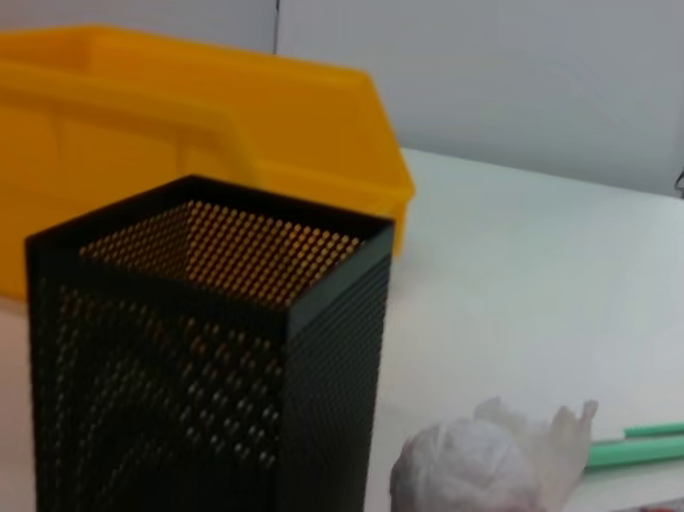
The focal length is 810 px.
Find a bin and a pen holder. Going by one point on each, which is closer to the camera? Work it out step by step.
Bin: pixel (172, 140), depth ≈ 32.9 cm
Pen holder: pixel (209, 367), depth ≈ 18.6 cm
Compare the depths: 18.6 < 32.9
Closer to the camera: pen holder
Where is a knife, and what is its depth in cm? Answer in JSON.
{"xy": [683, 440], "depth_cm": 33.1}
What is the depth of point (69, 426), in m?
0.208
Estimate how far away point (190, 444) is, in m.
0.195
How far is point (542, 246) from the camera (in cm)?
55.5
